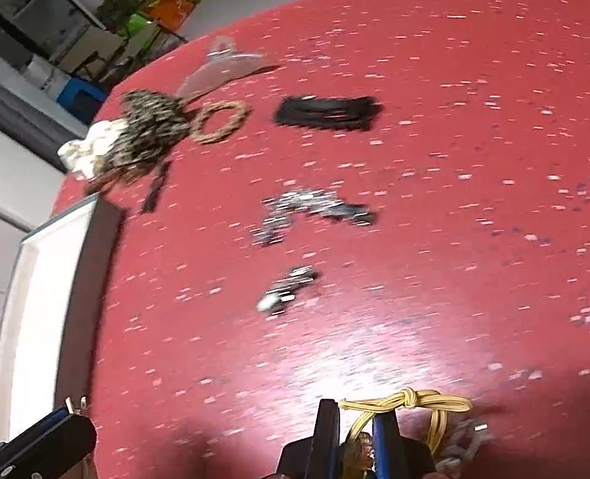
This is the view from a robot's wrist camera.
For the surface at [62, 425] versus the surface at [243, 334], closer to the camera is the surface at [62, 425].
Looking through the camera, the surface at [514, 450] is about 0.12 m away.
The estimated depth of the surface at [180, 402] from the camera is 0.21 m.
